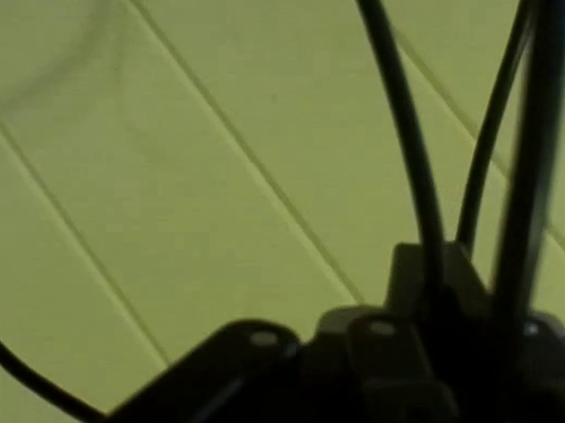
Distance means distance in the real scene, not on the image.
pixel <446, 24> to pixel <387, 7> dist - 27 millimeters
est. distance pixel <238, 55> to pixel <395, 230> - 104 millimeters
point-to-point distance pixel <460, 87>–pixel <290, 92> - 75 millimeters
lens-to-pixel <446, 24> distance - 345 millimeters
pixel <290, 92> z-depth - 347 millimeters
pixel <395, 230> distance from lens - 347 millimeters
